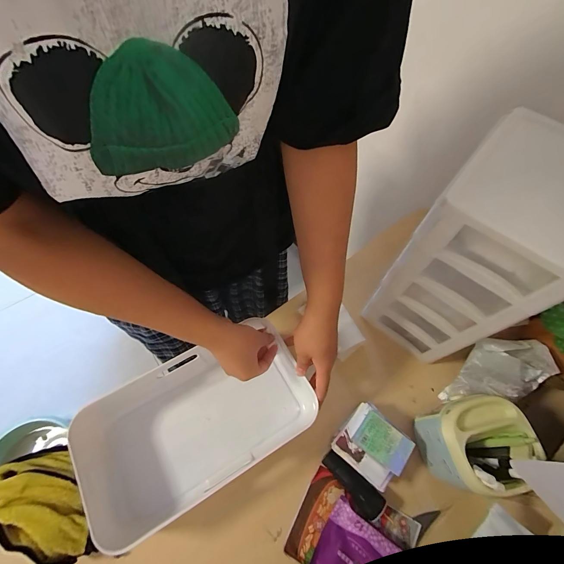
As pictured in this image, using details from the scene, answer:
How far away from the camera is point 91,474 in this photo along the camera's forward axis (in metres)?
0.387

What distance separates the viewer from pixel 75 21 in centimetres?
14.0

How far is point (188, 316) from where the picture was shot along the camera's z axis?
0.344 metres

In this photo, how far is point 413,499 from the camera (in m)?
0.435

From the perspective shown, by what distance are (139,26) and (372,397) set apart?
1.702 feet

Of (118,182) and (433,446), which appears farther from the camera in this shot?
(433,446)

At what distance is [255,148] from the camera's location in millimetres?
253

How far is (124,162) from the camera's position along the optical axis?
199 mm

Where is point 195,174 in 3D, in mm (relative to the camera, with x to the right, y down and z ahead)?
(-69, -86, 244)

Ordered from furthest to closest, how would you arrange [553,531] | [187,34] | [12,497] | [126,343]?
[126,343], [12,497], [553,531], [187,34]

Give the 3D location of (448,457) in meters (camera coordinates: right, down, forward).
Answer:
(0.211, 0.222, 0.383)

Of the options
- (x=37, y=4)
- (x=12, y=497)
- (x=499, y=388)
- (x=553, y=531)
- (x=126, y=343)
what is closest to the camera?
(x=37, y=4)

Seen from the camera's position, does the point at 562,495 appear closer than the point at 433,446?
Yes

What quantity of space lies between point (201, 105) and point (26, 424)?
1292 mm

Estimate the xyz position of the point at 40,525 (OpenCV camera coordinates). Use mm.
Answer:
(-285, 288, 357)

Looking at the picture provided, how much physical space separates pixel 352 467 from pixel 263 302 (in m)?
0.309

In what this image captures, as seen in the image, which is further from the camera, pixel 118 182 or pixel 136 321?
pixel 136 321

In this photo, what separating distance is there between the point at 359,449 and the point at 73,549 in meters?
0.374

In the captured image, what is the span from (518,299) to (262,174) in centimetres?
31.7

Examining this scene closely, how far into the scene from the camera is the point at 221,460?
444mm

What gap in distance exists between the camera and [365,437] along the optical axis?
1.372 ft

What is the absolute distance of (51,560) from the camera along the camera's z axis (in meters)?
0.361

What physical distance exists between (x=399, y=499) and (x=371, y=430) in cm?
12.0
